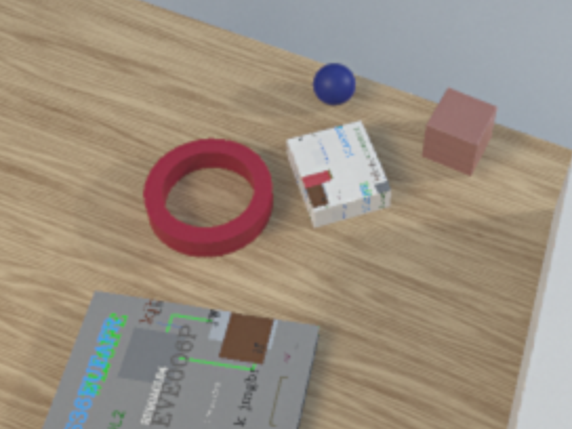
closest to cam between the block at (459, 131) and the spot at (451, 72)?
the block at (459, 131)
Say whether the book at (184, 390) sits closer to the lens than the spot at (34, 181) does. Reply YES or NO.
YES
From where this photo was taken, how far away is the spot at (76, 379)?
78.9 centimetres
How far off is the spot at (476, 148) from whoever took this picture?
85.5 centimetres
